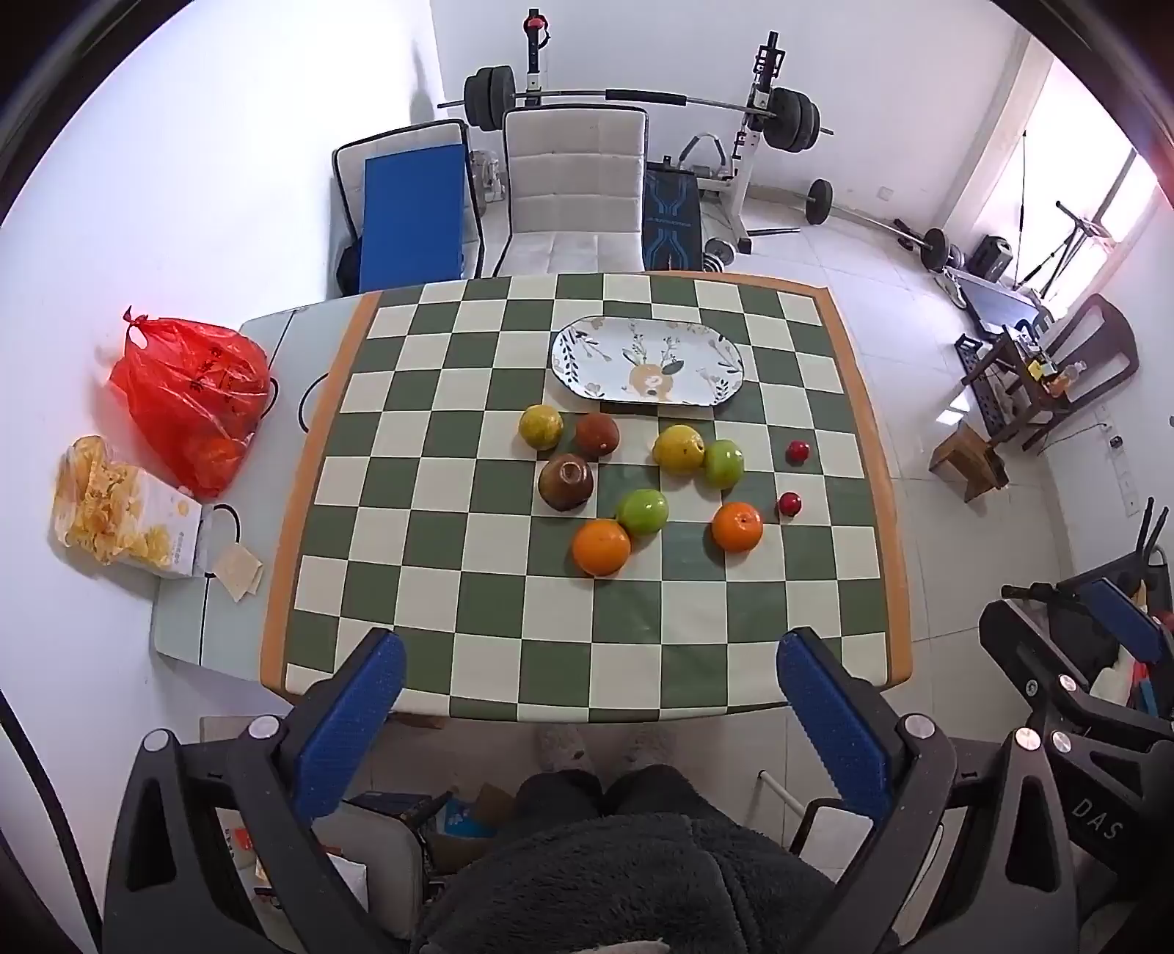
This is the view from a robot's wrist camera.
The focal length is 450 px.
| width of the yellow fruit at (679, 448) (centimeters) | 6.2 |
| shallower of the yellow fruit at (679, 448) and the oval deer-patterned plate | yellow fruit |
